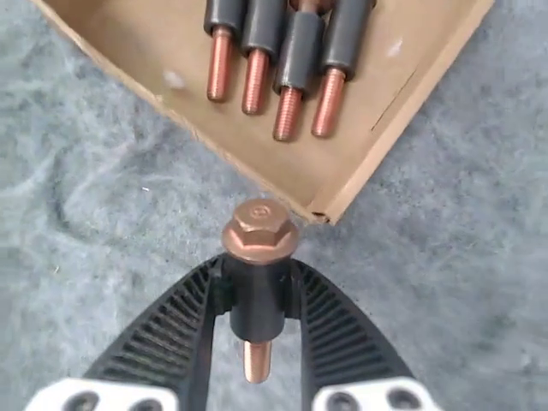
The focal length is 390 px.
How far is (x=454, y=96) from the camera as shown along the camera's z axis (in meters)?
0.203

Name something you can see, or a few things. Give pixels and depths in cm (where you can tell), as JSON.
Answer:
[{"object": "bolt", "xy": [259, 234], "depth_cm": 10.8}, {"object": "cardboard box", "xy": [360, 145]}, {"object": "grey carpet", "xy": [85, 197], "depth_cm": 18.8}, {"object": "black sleeve", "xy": [256, 308], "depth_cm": 11.7}]

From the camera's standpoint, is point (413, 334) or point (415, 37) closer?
point (413, 334)

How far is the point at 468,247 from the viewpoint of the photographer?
0.190 metres

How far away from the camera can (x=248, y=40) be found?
18.7cm

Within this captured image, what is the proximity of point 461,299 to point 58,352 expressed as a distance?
19.0 cm

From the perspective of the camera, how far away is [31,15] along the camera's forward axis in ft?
0.666

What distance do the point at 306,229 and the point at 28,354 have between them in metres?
0.140

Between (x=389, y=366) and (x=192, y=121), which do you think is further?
(x=192, y=121)

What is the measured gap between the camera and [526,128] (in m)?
0.201

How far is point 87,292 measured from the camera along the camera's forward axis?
0.181 m

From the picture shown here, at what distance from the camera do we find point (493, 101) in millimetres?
203

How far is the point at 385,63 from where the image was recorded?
0.201 metres

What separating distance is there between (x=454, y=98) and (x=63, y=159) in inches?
7.89

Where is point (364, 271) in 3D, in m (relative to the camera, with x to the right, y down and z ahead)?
(0.040, 0.032, 0.187)

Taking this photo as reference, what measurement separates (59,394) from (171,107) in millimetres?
150

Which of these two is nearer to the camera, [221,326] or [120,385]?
[120,385]

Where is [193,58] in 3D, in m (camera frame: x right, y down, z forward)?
(-0.046, -0.076, 0.200)
